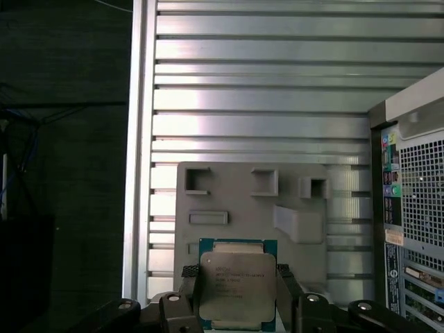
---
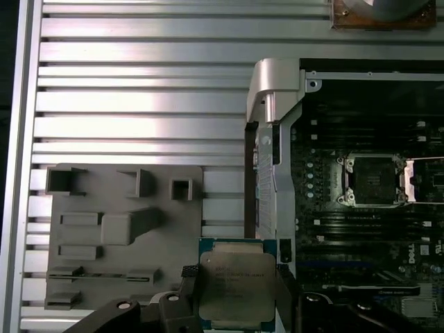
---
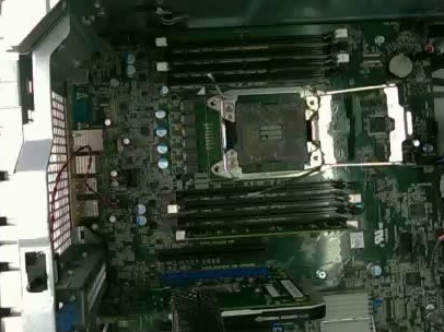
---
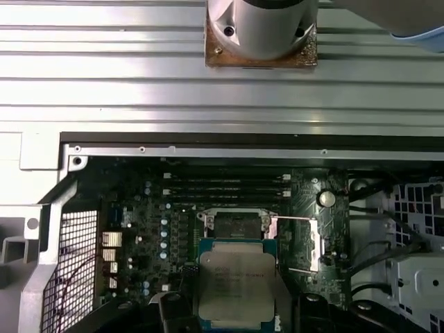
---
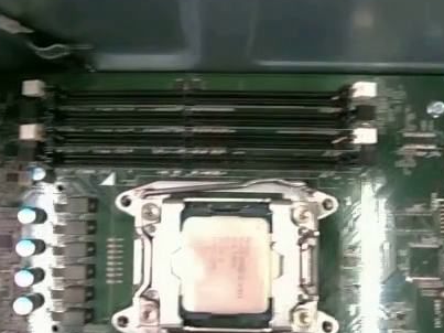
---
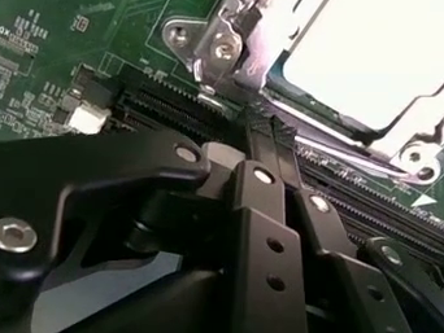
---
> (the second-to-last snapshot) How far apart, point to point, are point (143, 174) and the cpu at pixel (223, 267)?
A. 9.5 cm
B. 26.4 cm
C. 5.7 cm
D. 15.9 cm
C. 5.7 cm
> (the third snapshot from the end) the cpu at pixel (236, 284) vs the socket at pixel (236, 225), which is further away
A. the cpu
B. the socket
B. the socket
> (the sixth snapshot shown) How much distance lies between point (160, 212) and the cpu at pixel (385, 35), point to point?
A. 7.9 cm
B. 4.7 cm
A. 7.9 cm
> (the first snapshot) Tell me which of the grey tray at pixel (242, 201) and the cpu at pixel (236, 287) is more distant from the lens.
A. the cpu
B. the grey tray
B. the grey tray
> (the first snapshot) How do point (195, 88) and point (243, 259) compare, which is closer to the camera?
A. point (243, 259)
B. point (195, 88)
A. point (243, 259)
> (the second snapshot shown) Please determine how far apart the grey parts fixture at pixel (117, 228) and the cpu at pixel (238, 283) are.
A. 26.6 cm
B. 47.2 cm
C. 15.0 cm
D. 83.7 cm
C. 15.0 cm
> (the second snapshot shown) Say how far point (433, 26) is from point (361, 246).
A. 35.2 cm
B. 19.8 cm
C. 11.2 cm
A. 35.2 cm
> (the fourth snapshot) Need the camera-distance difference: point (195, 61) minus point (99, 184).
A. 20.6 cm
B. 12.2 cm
B. 12.2 cm
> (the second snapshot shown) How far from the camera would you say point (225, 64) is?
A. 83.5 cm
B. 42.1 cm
B. 42.1 cm
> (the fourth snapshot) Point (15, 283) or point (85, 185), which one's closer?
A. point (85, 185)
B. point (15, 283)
A. point (85, 185)
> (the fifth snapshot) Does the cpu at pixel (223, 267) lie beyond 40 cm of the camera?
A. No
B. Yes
A. No
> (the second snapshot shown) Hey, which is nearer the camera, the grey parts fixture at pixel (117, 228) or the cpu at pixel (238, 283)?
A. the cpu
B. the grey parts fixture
A. the cpu
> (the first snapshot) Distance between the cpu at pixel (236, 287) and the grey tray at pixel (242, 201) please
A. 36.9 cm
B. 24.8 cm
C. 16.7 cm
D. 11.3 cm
B. 24.8 cm
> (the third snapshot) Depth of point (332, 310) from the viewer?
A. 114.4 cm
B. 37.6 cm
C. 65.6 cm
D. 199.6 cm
B. 37.6 cm
